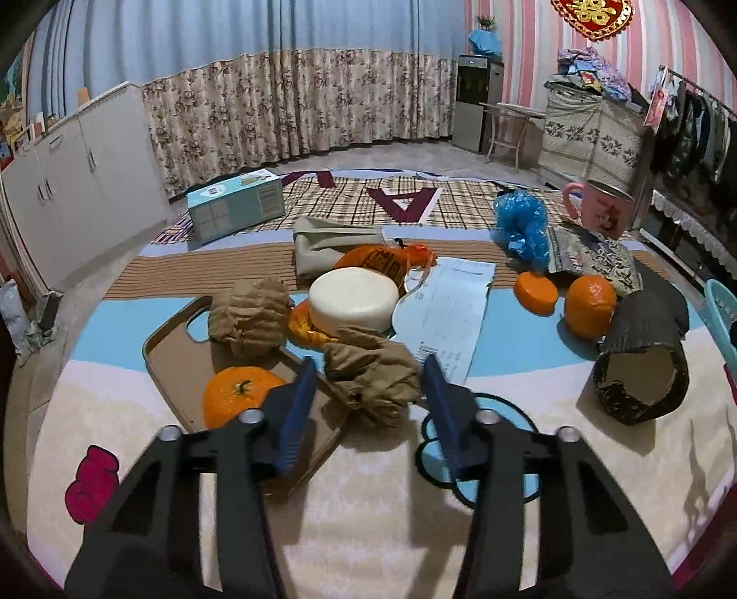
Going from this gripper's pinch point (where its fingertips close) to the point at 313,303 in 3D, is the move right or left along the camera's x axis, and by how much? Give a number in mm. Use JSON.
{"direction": "left", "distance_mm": 34}

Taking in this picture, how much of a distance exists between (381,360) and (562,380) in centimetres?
12.7

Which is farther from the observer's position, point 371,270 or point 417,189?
point 417,189

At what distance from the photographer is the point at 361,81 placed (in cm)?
197.0

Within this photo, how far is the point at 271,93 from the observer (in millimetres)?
1654

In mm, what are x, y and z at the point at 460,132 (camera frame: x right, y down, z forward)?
(953, -1646, 2490)

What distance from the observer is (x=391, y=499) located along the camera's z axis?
0.11 m

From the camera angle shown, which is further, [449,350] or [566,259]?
[566,259]

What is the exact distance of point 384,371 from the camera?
0.400ft

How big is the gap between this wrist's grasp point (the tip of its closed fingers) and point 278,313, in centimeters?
6.4

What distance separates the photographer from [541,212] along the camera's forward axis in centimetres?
23.3

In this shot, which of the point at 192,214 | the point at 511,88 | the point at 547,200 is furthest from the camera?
the point at 511,88

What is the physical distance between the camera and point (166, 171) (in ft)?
5.02

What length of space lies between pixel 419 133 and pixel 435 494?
3.03m

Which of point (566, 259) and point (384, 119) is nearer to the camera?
point (566, 259)

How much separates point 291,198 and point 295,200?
0.043 feet

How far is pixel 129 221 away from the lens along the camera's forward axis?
114.0 cm

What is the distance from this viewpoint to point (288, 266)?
0.783 ft

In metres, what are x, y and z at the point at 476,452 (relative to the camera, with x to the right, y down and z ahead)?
(0.029, 0.043, 0.064)

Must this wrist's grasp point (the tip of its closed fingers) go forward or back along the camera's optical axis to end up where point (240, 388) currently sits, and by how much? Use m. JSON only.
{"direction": "back", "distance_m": 0.022}

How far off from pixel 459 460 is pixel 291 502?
0.301 feet

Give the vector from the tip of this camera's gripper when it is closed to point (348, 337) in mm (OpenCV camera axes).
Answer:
(-9, -14, 3)

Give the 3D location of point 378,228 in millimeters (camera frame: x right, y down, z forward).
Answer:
(9, -53, 230)

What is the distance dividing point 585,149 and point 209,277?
2.28 metres

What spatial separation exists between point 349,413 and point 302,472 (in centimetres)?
4.0

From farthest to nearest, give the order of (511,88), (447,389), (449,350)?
(511,88) → (449,350) → (447,389)

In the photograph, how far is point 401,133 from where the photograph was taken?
248.6 centimetres
